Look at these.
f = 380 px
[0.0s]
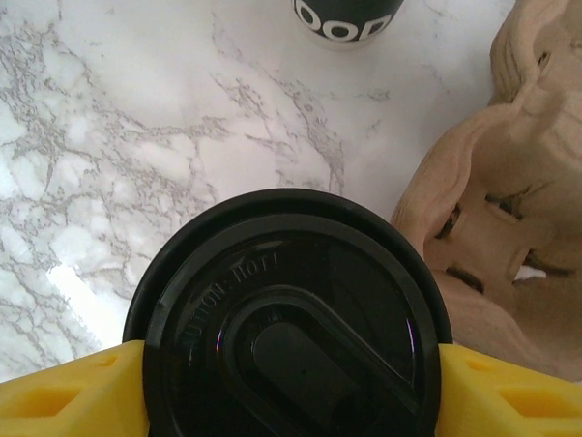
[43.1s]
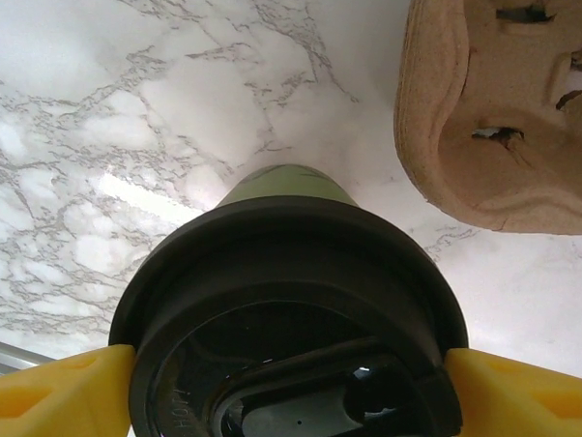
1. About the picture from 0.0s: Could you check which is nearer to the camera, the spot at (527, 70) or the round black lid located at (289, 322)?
The round black lid located at (289, 322).
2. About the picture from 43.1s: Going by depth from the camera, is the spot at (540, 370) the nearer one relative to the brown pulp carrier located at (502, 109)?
Yes.
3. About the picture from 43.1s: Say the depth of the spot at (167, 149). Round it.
19 cm.
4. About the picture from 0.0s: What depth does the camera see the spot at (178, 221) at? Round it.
22 cm.
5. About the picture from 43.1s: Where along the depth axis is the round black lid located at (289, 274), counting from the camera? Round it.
7 cm.
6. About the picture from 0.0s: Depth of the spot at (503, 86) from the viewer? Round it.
19 cm.
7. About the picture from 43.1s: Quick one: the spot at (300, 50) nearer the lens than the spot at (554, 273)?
Yes.
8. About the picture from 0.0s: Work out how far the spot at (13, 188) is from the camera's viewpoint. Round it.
21 cm.
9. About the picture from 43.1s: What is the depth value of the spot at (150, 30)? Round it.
17 cm.
